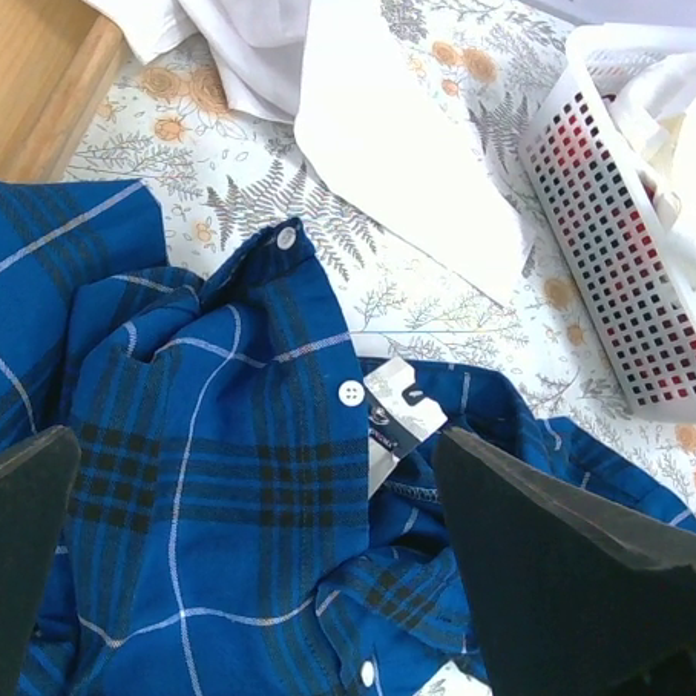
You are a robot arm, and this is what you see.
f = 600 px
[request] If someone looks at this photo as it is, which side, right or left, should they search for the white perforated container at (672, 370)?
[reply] right
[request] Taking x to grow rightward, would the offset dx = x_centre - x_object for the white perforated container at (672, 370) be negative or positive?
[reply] negative
